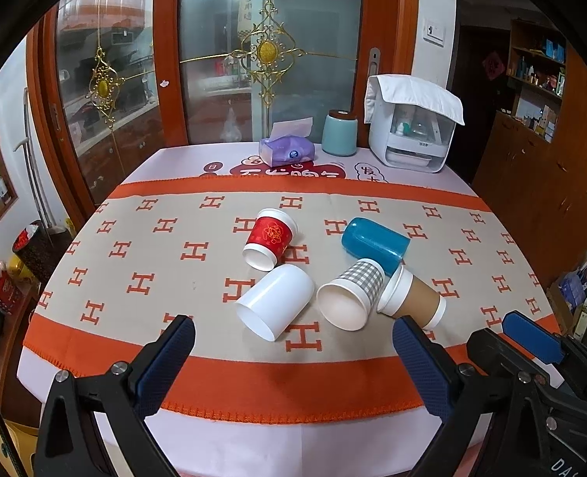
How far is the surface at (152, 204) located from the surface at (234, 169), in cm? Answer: 23.8
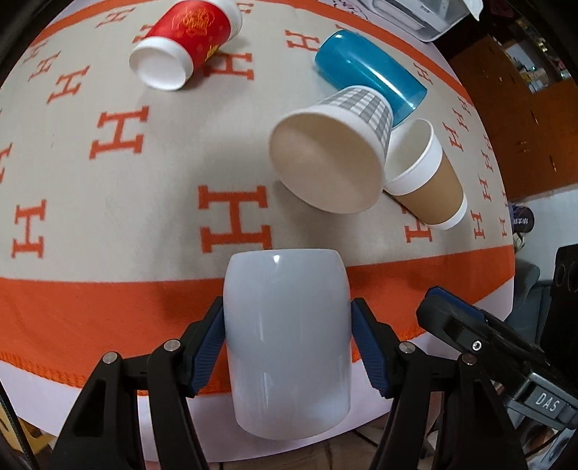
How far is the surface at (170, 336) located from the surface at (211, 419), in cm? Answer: 6.8
